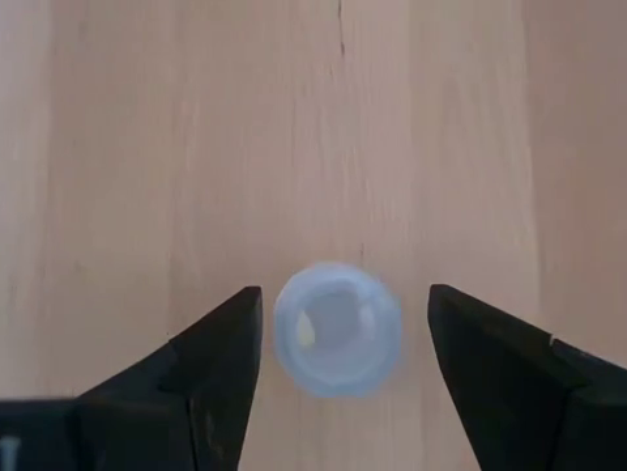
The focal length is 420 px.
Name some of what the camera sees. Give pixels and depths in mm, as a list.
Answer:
- translucent bottle (337, 329): 159 mm

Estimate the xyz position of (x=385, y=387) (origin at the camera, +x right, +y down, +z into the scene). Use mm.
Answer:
(27, 57, 159)

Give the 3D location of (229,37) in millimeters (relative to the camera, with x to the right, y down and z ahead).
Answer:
(-34, -79, 168)

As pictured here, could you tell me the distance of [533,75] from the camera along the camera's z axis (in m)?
0.170

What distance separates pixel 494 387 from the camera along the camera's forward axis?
7.9 centimetres

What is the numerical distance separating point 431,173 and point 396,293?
4.9cm

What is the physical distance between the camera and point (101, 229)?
0.529 feet

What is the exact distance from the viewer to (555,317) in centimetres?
16.2

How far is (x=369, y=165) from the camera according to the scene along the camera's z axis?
165mm

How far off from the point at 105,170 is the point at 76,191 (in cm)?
1.4

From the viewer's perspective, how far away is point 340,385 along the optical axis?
157 millimetres

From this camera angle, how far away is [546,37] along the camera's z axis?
17.1cm

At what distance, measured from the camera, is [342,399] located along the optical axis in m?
0.158

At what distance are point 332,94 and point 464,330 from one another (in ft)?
0.363
